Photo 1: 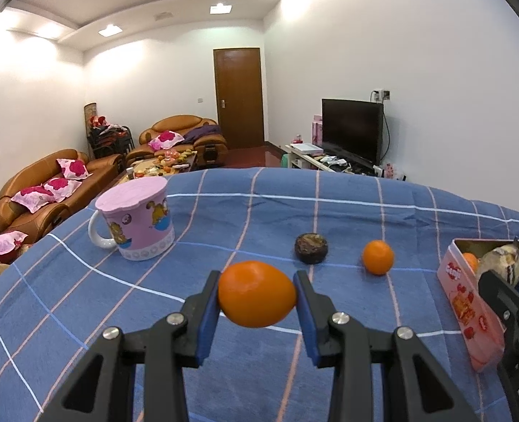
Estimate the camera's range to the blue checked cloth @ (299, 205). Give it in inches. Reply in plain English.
In camera coordinates, the blue checked cloth @ (299, 205) has a depth of 11.3 in.
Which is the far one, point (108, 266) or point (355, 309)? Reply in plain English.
Seen from the camera, of point (108, 266) and point (355, 309) the further one is point (108, 266).
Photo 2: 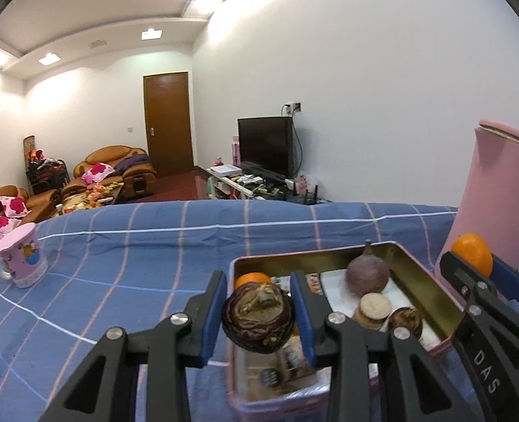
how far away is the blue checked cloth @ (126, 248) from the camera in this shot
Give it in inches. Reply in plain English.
The z-distance from the camera to the blue checked cloth @ (126, 248) is 10.9 in.
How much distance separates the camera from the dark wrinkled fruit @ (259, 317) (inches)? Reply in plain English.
The depth of the dark wrinkled fruit @ (259, 317) is 3.6 in.
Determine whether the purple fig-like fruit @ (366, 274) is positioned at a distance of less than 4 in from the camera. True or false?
False
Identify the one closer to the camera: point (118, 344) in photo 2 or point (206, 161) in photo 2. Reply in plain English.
Between point (118, 344) in photo 2 and point (206, 161) in photo 2, the lens is nearest to point (118, 344) in photo 2.
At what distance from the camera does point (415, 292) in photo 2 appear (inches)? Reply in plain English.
The estimated depth of point (415, 292) in photo 2 from the camera is 7.5 in.
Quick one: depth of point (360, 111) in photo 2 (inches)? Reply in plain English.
Looking through the camera, point (360, 111) in photo 2 is about 41.6 in away.
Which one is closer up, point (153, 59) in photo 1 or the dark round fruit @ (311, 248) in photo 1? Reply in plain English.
Point (153, 59) in photo 1 and the dark round fruit @ (311, 248) in photo 1 differ in depth, and the closer of them is the dark round fruit @ (311, 248) in photo 1.
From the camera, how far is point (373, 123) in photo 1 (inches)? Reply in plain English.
Measured from the camera, point (373, 123) in photo 1 is 50.7 in away.
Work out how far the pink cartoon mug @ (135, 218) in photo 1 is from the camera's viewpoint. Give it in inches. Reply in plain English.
The pink cartoon mug @ (135, 218) in photo 1 is at a depth of 8.8 in.
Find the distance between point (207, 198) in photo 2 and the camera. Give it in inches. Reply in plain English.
Point (207, 198) in photo 2 lies at roughly 113.4 in from the camera.
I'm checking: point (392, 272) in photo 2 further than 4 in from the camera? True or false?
True
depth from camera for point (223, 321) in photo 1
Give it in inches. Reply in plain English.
Point (223, 321) in photo 1 lies at roughly 6.8 in from the camera.
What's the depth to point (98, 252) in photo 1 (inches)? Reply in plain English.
The camera sees point (98, 252) in photo 1 at a depth of 10.1 in.
